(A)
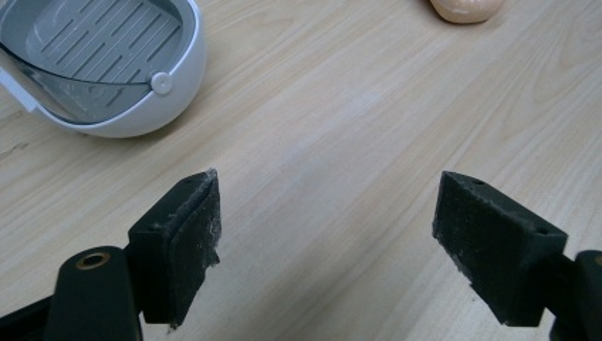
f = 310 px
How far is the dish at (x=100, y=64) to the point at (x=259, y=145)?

The distance separating the dish at (x=100, y=64) and the point at (x=259, y=145) is roughly 104 mm.

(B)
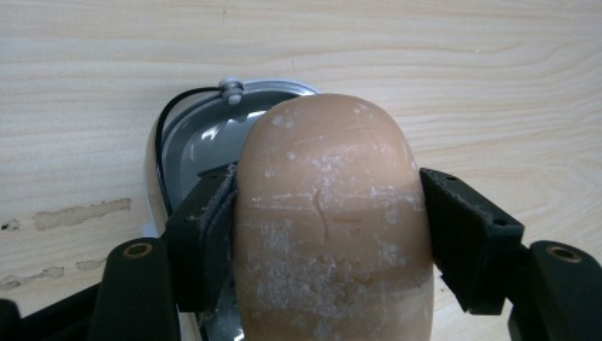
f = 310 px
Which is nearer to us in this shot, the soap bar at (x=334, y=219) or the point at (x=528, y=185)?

In the depth comparison of the soap bar at (x=334, y=219) and the point at (x=528, y=185), the closer one is the soap bar at (x=334, y=219).

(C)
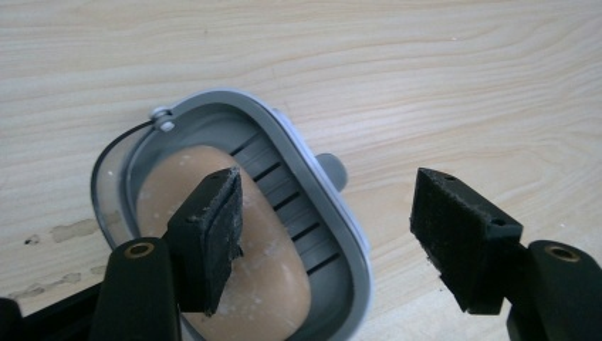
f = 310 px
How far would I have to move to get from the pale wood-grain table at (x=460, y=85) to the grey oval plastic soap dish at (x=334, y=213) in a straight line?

The real-world distance between the pale wood-grain table at (x=460, y=85) and the grey oval plastic soap dish at (x=334, y=213) is approximately 195 mm.

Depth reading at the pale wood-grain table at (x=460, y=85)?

The pale wood-grain table at (x=460, y=85) is at a depth of 256 mm.

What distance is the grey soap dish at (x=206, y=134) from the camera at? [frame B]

Judging by eye, the grey soap dish at (x=206, y=134) is 138 mm from the camera.

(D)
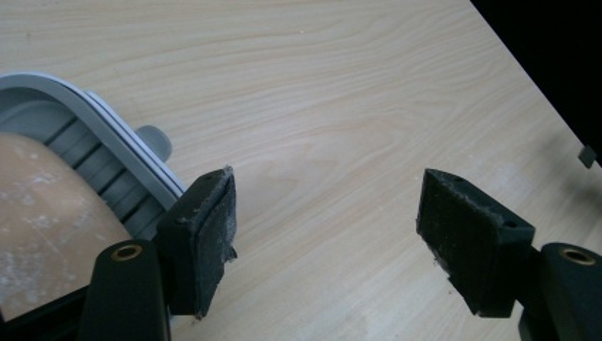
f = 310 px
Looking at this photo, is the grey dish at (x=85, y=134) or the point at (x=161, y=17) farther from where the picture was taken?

Depth comparison of the grey dish at (x=85, y=134) and the point at (x=161, y=17): the farther is the point at (x=161, y=17).

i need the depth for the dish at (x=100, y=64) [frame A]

The distance between the camera and the dish at (x=100, y=64) comes out to 177 mm.

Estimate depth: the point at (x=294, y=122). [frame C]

Measured from the camera, the point at (x=294, y=122) is 206 mm away.

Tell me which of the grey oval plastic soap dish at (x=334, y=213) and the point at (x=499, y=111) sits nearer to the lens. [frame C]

Comparing the grey oval plastic soap dish at (x=334, y=213) and the point at (x=499, y=111), the smaller distance from the camera belongs to the grey oval plastic soap dish at (x=334, y=213).

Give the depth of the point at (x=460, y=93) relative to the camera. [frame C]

The estimated depth of the point at (x=460, y=93) from the camera is 254 mm.

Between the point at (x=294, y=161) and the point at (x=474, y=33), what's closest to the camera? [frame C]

Of the point at (x=474, y=33) and the point at (x=294, y=161), the one nearer the lens is the point at (x=294, y=161).

